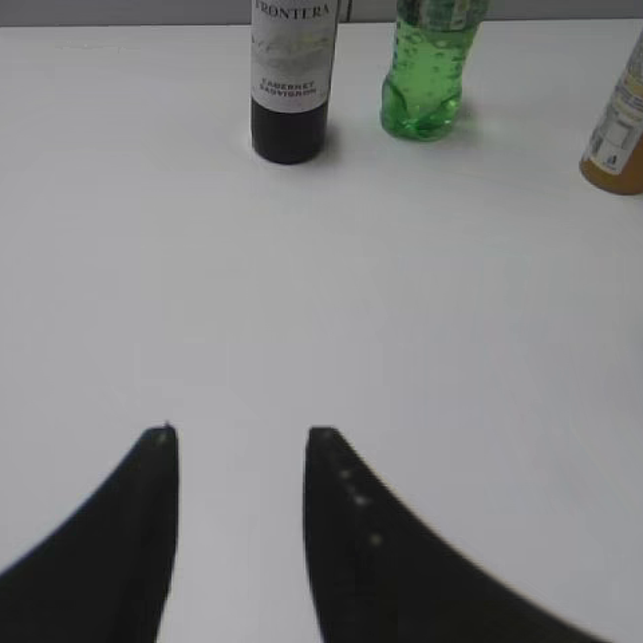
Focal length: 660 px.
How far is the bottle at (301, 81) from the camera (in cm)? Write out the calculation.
Actual size ≈ 6.1 cm
Endpoints: (252, 80), (330, 82)
Size in the image = sqrt((330 - 252)^2 + (82 - 80)^2) = 78 px
Depth = focal length * actual size / size in the image = 660 * 6.1 / 78 = 51.6 cm
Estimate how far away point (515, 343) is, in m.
0.430
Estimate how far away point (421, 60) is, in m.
0.532
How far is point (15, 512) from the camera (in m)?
0.372
